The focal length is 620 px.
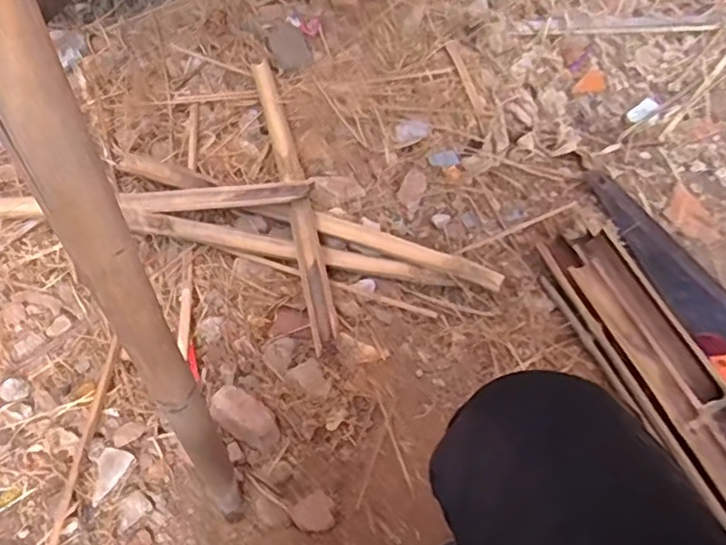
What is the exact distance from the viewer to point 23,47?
0.800 ft

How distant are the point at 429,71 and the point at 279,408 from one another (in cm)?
77.7

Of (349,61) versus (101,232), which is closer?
(101,232)

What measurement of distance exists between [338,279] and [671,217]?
0.613m

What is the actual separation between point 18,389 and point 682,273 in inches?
43.34

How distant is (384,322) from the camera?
1.038 metres

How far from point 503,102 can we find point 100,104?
0.853 m

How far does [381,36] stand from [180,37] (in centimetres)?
46.5

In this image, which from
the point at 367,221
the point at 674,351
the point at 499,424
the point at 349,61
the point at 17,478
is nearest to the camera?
the point at 499,424

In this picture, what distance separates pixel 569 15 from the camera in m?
1.509

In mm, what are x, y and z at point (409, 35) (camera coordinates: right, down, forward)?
(91, -526, 1438)

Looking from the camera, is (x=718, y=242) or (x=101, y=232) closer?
(x=101, y=232)

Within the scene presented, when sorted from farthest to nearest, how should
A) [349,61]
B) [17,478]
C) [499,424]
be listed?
1. [349,61]
2. [17,478]
3. [499,424]

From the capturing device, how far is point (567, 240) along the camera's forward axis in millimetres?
1139

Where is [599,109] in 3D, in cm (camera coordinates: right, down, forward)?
(47.0, -33.6, 141.5)

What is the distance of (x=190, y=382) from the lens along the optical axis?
1.749ft

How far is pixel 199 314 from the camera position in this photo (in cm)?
102.4

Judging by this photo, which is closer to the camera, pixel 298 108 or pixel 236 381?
pixel 236 381

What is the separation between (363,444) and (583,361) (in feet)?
1.200

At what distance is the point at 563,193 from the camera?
126.7 cm

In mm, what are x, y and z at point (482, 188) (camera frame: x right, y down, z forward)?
(209, -156, 1228)

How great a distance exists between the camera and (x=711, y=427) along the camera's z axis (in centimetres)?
93.9

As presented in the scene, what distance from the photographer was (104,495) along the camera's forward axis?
0.844 m
